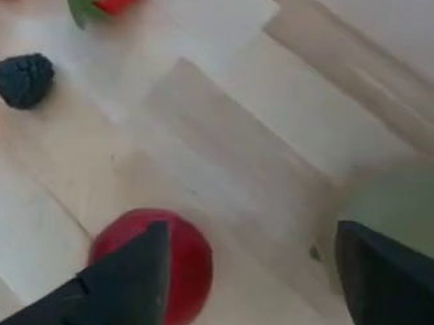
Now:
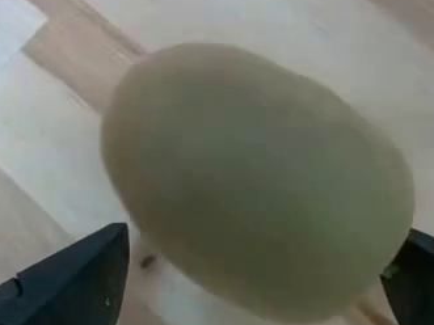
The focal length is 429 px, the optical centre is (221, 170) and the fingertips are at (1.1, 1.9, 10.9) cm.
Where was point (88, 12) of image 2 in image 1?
[312, 2]
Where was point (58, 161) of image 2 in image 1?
[294, 108]
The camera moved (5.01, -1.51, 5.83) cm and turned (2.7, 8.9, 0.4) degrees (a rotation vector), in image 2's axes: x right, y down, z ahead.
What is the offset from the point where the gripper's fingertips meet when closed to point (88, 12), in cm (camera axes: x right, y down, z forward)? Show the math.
In image 1: (312, 2)
Lens distortion: small
Without the rotation = (312, 2) rotated by (-2.7, -8.9, -0.4) degrees = (242, 28)
Parallax in x = 242 - 88 = 154 px
Pixels from centre = 242 - 221 = 21 px
Depth = (focal length * move right - pixels from centre * move ahead) / parallax = (429 * 5.01 - 21 * 5.83) / 154 = (2149.29 - 122.43) / 154 = 2026.86 / 154 = 13.2 cm
Right of the camera = (x - centre x) * depth / focal length = (88 - 221) * 13.2 / 429 = -4.1 cm
Down from the camera = (y - centre y) * depth / focal length = (12 - 170) * 13.2 / 429 = -4.9 cm
Offset = (right, down, depth) - fingertips = (-4.1, -4.9, 13.2) - (1.1, 1.9, 10.9) = (-5.2, -6.8, 2.3) cm
Would the fingertips close on that exact spot? no
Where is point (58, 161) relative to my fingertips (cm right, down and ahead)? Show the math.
In image 1: (294, 108)
Lens distortion: small
Without the rotation = (294, 108) rotated by (-2.7, -8.9, -0.4) degrees = (226, 129)
Parallax in x = 226 - 58 = 168 px
Pixels from centre = 226 - 221 = 5 px
Depth = (focal length * move right - pixels from centre * move ahead) / parallax = (429 * 5.01 - 5 * 5.83) / 168 = (2149.29 - 29.15) / 168 = 2120.14 / 168 = 12.6 cm
Right of the camera = (x - centre x) * depth / focal length = (58 - 221) * 12.6 / 429 = -4.8 cm
Down from the camera = (y - centre y) * depth / focal length = (161 - 170) * 12.6 / 429 = -0.3 cm
Offset = (right, down, depth) - fingertips = (-4.8, -0.3, 12.6) - (1.1, 1.9, 10.9) = (-5.9, -2.2, 1.7) cm
Would the fingertips close on that exact spot? no
